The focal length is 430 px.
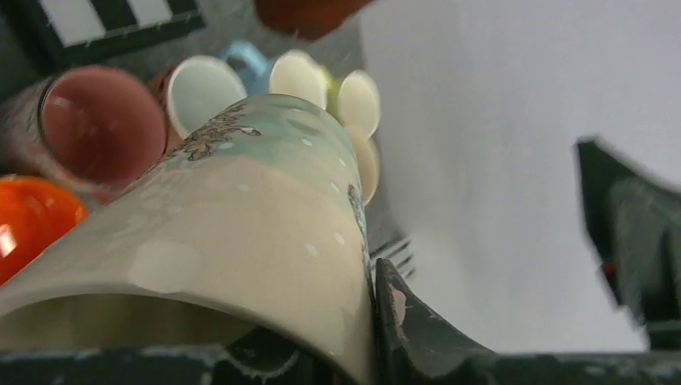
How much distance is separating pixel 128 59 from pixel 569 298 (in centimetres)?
68.8

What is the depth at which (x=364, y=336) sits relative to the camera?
81mm

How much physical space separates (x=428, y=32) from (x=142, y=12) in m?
0.442

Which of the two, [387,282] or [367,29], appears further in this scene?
[367,29]

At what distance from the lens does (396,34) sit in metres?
0.735

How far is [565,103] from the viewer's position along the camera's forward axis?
606 millimetres

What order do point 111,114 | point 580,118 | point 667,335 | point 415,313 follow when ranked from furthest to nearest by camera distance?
1. point 580,118
2. point 111,114
3. point 667,335
4. point 415,313

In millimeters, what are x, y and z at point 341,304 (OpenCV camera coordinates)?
(0, 24, 92)

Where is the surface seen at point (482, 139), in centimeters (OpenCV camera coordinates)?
(22.9, -8.5, 69.3)

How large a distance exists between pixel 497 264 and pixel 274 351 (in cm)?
72.0

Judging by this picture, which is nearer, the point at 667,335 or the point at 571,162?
the point at 667,335

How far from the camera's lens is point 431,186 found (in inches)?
30.23

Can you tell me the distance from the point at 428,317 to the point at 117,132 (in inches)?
13.32

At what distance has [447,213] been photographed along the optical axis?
76.1 cm

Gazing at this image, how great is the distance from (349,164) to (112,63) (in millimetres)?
360

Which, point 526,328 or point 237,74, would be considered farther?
point 526,328

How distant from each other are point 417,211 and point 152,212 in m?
0.727

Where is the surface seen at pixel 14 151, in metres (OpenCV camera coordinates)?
(-0.232, -0.029, 0.320)

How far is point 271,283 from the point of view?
0.282 ft

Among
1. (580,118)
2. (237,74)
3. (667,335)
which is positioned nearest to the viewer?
(667,335)

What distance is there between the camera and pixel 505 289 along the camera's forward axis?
0.731 metres

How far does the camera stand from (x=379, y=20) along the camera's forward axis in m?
0.746

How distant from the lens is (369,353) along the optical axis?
7.1cm
